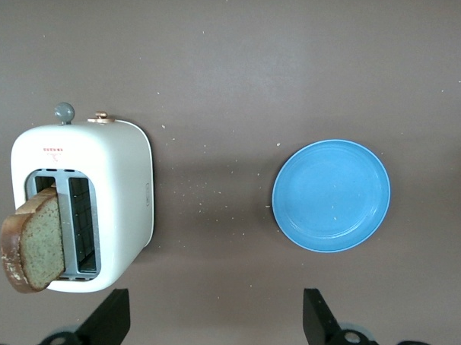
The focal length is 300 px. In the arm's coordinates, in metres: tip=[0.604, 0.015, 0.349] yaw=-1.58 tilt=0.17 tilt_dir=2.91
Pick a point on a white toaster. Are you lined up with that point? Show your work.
White toaster: at (123, 187)
Where the gripper would land: (237, 166)
Offset right in the picture ≈ -0.146 m
Offset up in the picture ≈ 0.001 m
Picture right, in the arm's axes = (cos(yaw), sin(yaw)) = (cos(-1.58), sin(-1.58)) = (-0.009, -1.000)
Picture up, in the arm's axes = (-sin(yaw), cos(yaw)) = (1.000, -0.009)
Move = offset right × picture right + offset up × picture up = -0.146 × (-0.009, -1.000) + 0.001 × (1.000, -0.009) = (0.002, 0.146) m
Target = tip + move = (0.604, 0.015) + (0.002, 0.146) = (0.606, 0.161) m
Distance to move = √(0.002² + 0.146²) = 0.146 m
Lined up (within 0.02 m)? 0.146 ≥ 0.02, so no
